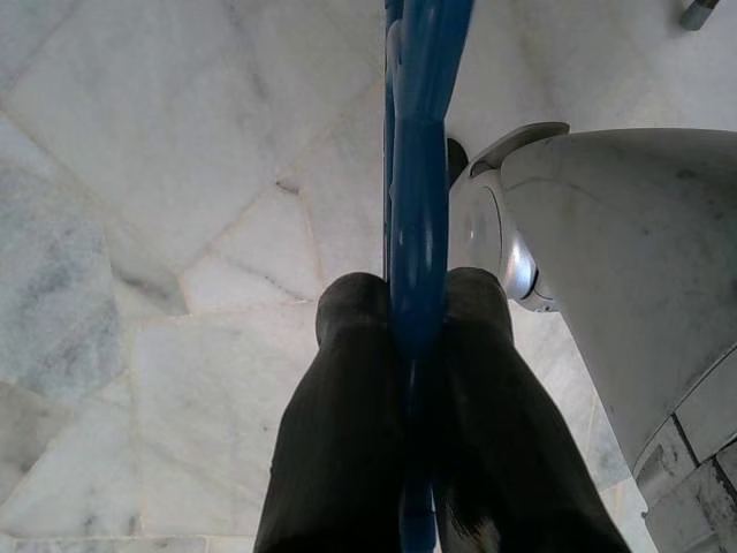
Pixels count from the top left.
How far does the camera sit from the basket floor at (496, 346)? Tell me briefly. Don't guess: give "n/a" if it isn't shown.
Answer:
n/a
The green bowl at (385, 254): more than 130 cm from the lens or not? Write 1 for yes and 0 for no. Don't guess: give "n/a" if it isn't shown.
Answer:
n/a
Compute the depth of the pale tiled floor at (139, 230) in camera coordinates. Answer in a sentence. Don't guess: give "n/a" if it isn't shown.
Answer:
The camera is separated from the pale tiled floor at (139, 230) by 63.0 cm.
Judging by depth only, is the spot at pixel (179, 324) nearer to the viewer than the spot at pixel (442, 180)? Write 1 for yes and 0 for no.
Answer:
0
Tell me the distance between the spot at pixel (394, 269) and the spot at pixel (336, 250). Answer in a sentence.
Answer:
The actual distance between the spot at pixel (394, 269) and the spot at pixel (336, 250) is close to 55.2 cm.
